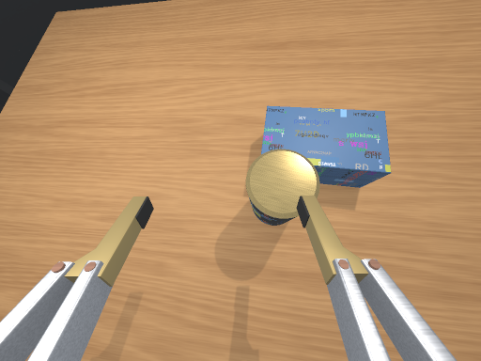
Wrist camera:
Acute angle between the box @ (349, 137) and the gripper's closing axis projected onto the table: 9°
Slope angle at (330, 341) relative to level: 0°
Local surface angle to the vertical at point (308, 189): 90°
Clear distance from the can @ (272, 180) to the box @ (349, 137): 7 mm
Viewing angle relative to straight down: 18°
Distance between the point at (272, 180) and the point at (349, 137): 134 mm
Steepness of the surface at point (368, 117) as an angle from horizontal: 0°
